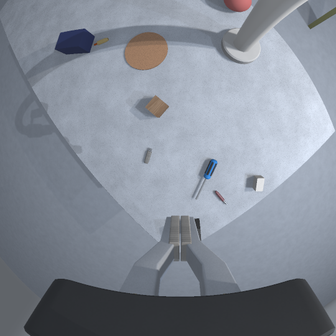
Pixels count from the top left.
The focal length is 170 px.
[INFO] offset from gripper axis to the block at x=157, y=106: 4.6 cm to the left and 11.3 cm up
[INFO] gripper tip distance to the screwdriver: 24.6 cm
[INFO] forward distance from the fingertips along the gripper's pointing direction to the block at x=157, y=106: 22.4 cm
